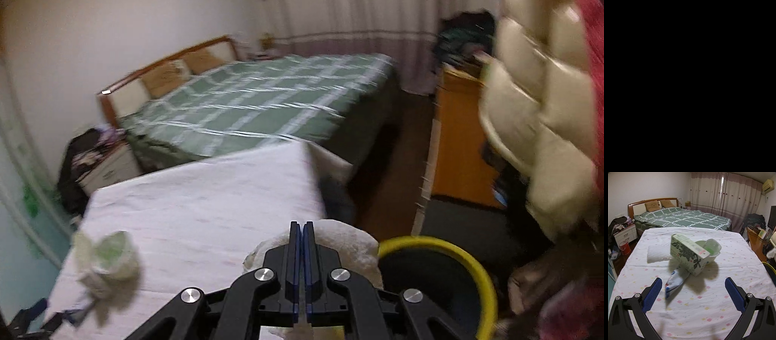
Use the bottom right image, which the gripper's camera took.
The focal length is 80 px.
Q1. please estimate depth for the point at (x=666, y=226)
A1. I'd say 102.8 centimeters.

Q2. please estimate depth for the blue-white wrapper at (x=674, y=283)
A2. I'd say 17.1 centimeters.

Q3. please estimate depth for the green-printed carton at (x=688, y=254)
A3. I'd say 19.4 centimeters.

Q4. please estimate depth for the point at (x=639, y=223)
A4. I'd say 132.2 centimeters.

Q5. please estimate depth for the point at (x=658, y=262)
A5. I'd say 24.6 centimeters.

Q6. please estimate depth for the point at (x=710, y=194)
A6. I'd say 233.1 centimeters.

